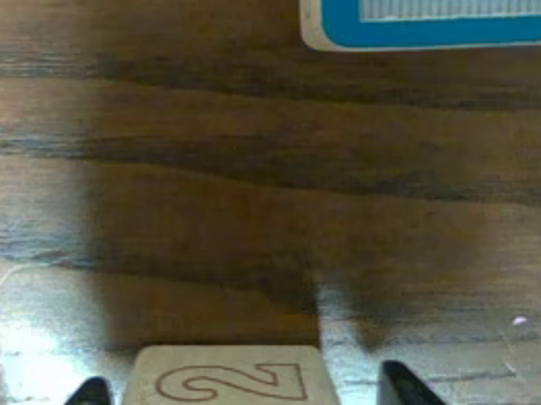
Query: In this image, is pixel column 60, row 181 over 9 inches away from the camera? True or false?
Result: False.
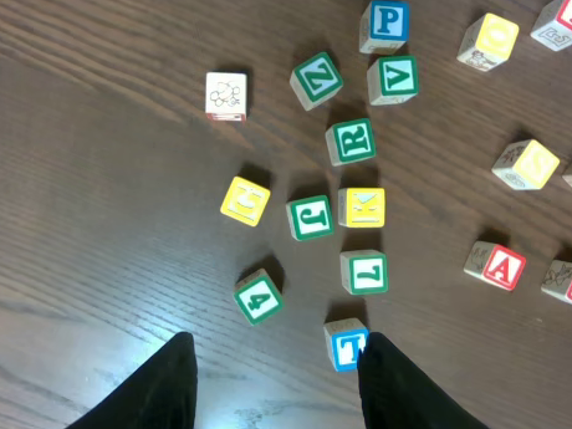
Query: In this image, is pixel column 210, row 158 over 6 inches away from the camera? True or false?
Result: True.
